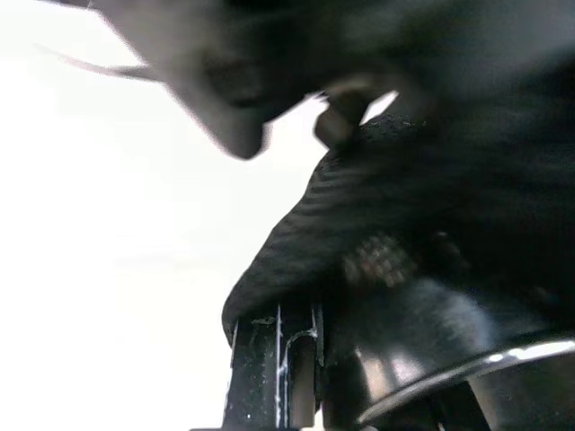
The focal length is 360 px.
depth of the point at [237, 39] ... 6.1 cm
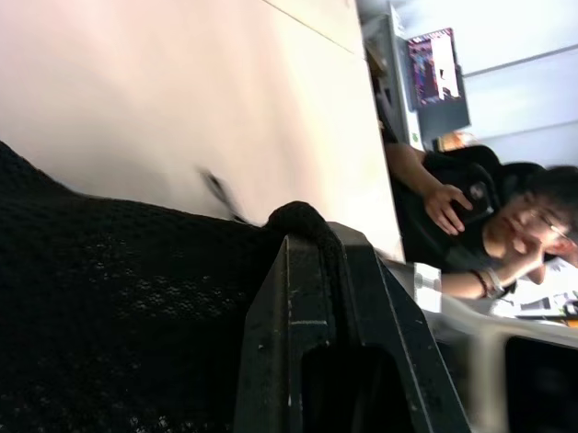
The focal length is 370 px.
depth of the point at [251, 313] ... 6.4 cm
